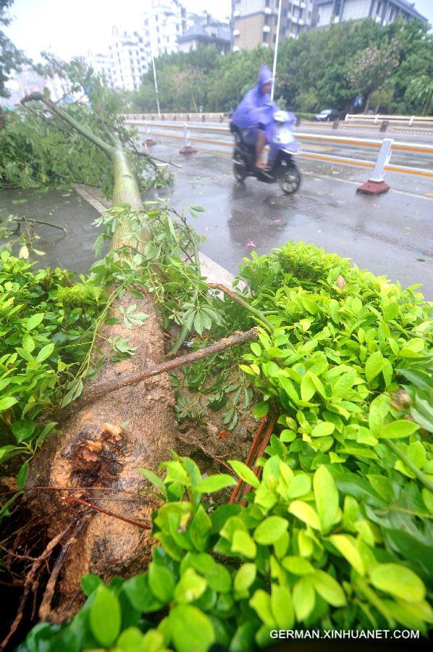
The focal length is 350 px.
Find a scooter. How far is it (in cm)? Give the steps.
Pixel: (276, 156)
Edges: (269, 182), (276, 111)
Apparent size = sqrt((276 - 269)**2 + (182 - 111)**2) = 71 px
True size ~ 93.2 cm
Depth = focal length * true size / apparent size = 350 * 93.2 / 71 = 459.4 cm
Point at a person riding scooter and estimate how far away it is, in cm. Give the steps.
Pixel: (256, 114)
Edges: (255, 166), (262, 66)
Apparent size = sqrt((262 - 255)**2 + (166 - 66)**2) = 100 px
True size ~ 125.8 cm
Depth = focal length * true size / apparent size = 350 * 125.8 / 100 = 440.3 cm
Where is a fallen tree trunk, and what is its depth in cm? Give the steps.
Pixel: (106, 434)
Edges: (63, 619), (121, 148)
Apparent size = sqrt((121 - 63)**2 + (619 - 148)**2) = 475 px
True size ~ 177.4 cm
Depth = focal length * true size / apparent size = 350 * 177.4 / 475 = 130.7 cm
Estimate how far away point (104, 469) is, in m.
1.287
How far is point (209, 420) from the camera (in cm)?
169.2
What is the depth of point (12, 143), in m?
4.850
